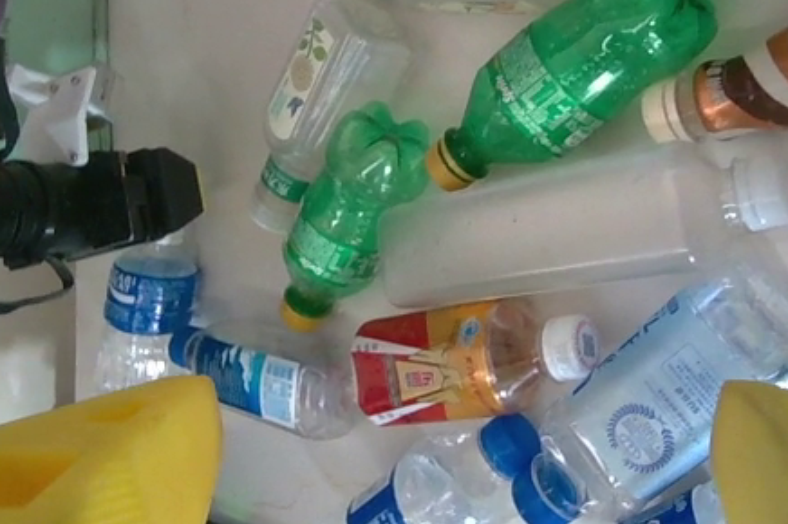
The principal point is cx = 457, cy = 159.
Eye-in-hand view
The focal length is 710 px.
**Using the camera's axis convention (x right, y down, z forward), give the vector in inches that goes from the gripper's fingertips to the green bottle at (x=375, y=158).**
(-1.8, -1.3, 11.6)

